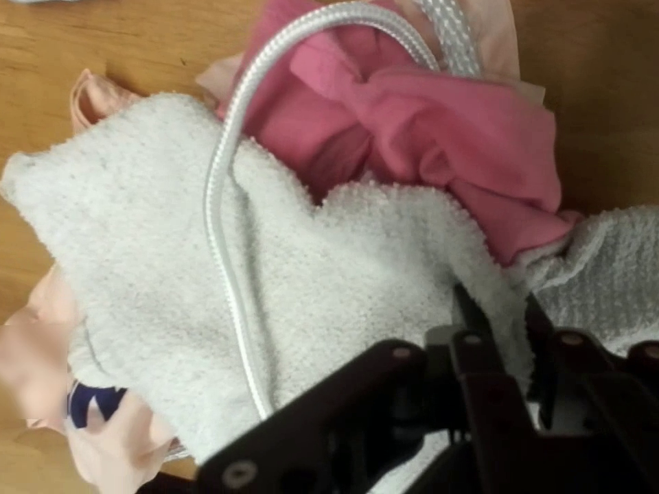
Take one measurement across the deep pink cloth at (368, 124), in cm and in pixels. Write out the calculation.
Actual size ≈ 11.4 cm
Endpoints: (264, 80), (558, 205)
Size in pixels = √((558 - 264)² + (205 - 80)²) = 319 px
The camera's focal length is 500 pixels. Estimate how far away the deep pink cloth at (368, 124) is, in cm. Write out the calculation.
Distance = focal length · actual size / size in pixels = 500 · 11.4 / 319 = 17.9 cm
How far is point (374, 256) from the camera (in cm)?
17.4
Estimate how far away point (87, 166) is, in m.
0.197
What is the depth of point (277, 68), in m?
0.182
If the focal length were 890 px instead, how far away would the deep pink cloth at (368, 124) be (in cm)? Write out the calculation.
Distance = focal length · actual size / size in pixels = 890 · 11.4 / 319 = 31.8 cm
